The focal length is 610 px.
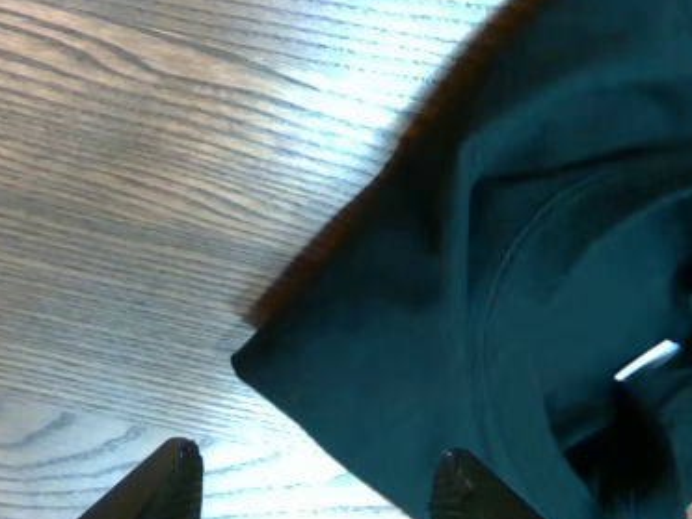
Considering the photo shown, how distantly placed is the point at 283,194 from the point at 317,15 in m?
0.069

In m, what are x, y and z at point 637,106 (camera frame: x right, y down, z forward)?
(0.111, -0.058, 0.234)

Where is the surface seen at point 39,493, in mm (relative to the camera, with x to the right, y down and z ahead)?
(-137, 105, 264)

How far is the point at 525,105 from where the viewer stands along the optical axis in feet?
0.735

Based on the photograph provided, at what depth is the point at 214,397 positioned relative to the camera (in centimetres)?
26.3

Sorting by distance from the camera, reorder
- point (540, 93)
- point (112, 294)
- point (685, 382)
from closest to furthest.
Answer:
point (540, 93) < point (112, 294) < point (685, 382)

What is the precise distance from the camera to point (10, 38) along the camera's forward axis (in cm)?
21.6

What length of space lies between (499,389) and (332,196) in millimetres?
101

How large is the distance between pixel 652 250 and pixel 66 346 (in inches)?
9.88

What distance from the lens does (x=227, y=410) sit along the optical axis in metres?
0.265

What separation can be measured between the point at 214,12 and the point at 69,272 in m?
0.118

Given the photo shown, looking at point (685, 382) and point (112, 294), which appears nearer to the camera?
point (112, 294)

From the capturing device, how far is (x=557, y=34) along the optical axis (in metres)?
0.226

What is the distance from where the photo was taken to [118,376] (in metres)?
0.255

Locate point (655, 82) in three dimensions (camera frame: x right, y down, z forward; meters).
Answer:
(0.117, -0.067, 0.231)

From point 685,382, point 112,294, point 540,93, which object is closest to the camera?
point 540,93

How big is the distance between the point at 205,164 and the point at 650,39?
0.569 feet

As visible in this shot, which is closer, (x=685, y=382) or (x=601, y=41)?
(x=601, y=41)

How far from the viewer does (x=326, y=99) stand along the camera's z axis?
9.33 inches

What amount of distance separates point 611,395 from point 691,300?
0.054 meters

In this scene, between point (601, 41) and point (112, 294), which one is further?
point (112, 294)

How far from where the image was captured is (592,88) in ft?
0.745

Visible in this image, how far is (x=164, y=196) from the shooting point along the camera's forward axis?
0.781 ft
